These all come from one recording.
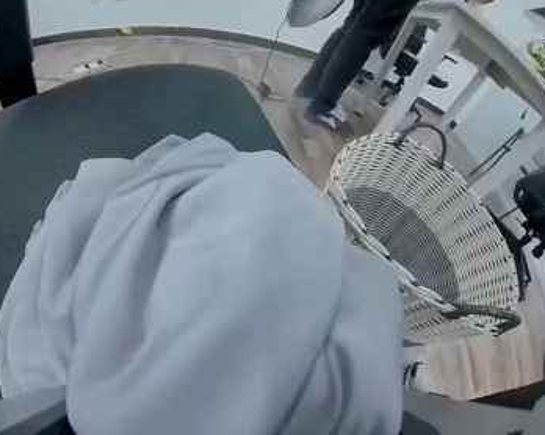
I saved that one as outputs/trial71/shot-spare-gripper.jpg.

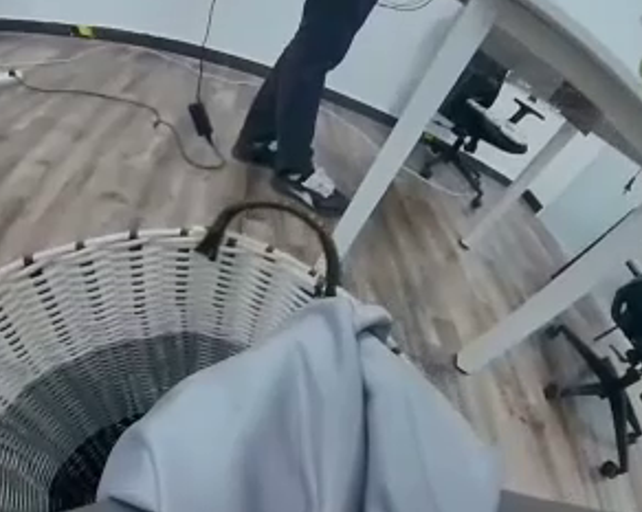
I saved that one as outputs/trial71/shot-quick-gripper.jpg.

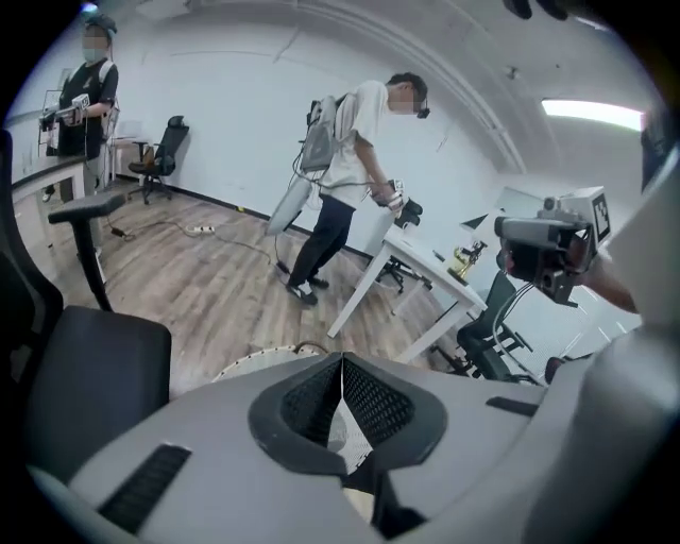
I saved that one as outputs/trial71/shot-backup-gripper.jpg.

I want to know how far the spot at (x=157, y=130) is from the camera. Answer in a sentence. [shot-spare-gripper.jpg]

The z-distance from the camera to the spot at (x=157, y=130) is 17.3 cm.

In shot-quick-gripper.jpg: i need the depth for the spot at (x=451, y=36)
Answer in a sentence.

The distance between the lens and the spot at (x=451, y=36) is 50.9 cm.

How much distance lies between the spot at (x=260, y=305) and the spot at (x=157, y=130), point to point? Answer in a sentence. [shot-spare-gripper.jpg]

The actual distance between the spot at (x=260, y=305) and the spot at (x=157, y=130) is close to 16.6 cm.

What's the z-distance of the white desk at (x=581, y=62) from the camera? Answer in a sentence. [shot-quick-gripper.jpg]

The white desk at (x=581, y=62) lies at roughly 42.6 cm from the camera.

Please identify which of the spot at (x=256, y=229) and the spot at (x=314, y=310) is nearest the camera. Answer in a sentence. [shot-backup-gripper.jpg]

Comparing the spot at (x=256, y=229) with the spot at (x=314, y=310), the nearer to the camera is the spot at (x=314, y=310).

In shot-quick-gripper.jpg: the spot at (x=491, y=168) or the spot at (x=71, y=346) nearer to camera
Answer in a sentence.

Weighing the spot at (x=491, y=168) against the spot at (x=71, y=346) for camera distance, the nearer is the spot at (x=71, y=346).

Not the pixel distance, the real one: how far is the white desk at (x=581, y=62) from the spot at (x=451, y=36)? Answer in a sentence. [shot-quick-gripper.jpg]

As the crow flies, the white desk at (x=581, y=62) to the spot at (x=451, y=36) is 21.5 cm.

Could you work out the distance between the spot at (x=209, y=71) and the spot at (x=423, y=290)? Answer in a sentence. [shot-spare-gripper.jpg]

The actual distance between the spot at (x=209, y=71) and the spot at (x=423, y=290) is close to 33.2 cm.

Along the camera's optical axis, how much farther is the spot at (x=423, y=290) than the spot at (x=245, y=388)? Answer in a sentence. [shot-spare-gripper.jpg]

Measured from the camera, the spot at (x=423, y=290) sits behind the spot at (x=245, y=388) by 19.0 cm.

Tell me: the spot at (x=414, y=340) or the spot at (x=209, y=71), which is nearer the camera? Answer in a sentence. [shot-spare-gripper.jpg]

Weighing the spot at (x=414, y=340) against the spot at (x=209, y=71) for camera distance, the nearer is the spot at (x=209, y=71).

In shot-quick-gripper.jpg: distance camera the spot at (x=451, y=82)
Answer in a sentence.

The estimated depth of the spot at (x=451, y=82) from the camera is 54.6 cm.

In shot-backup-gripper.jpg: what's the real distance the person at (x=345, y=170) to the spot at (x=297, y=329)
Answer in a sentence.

A string stretched from the person at (x=345, y=170) to the spot at (x=297, y=329) would measure 97.0 cm.

